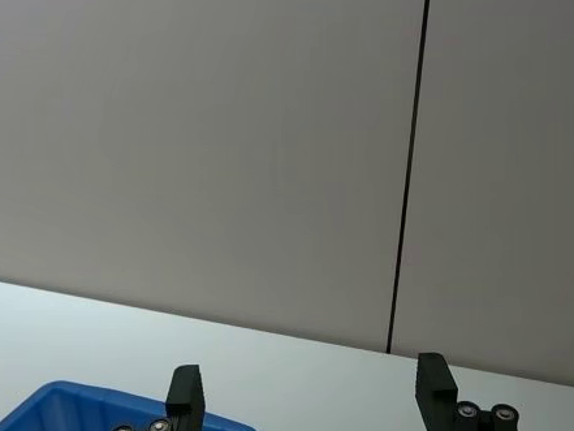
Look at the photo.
The distance between the lens and the spot at pixel [538, 293] is 19.3 inches.
From the camera's viewpoint, the closer of the spot at pixel [57, 175] and the spot at pixel [30, 357] is the spot at pixel [30, 357].
The spot at pixel [134, 343] lies at roughly 22.4 inches from the camera.
